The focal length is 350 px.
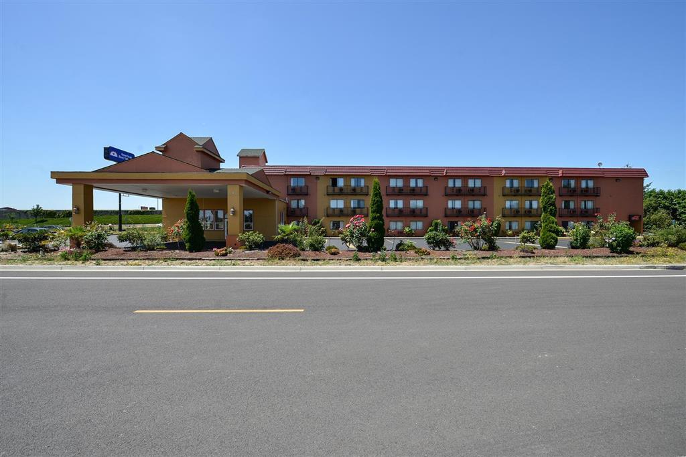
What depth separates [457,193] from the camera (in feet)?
139

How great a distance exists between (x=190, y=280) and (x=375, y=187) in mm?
11515

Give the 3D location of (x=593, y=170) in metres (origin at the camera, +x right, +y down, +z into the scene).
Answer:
(30.51, -7.11, 42.88)

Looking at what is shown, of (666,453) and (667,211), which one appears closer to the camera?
(666,453)

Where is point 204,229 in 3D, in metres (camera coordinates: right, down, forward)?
(-10.86, 0.11, 27.59)

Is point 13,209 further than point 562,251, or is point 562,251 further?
point 13,209

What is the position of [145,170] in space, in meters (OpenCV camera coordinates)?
(-11.53, -3.41, 20.55)

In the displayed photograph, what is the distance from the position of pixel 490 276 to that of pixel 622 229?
1025 cm

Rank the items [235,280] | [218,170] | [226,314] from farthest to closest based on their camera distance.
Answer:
[218,170]
[235,280]
[226,314]

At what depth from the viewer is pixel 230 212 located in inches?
774

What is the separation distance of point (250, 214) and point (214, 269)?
15081mm

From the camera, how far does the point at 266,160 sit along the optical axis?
4103 cm

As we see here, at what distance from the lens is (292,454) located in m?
2.82

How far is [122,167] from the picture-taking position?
67.7 feet

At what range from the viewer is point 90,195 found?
20.9 m

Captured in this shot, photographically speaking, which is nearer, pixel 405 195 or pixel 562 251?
pixel 562 251

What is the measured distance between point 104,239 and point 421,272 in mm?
15714

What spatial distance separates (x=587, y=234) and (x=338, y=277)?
14976mm

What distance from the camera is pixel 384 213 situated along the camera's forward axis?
41.5 metres

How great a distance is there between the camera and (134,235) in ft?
61.8

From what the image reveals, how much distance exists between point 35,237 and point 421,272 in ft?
62.7

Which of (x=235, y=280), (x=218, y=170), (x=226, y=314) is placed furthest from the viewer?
(x=218, y=170)

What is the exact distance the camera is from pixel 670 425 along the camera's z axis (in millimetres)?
3238
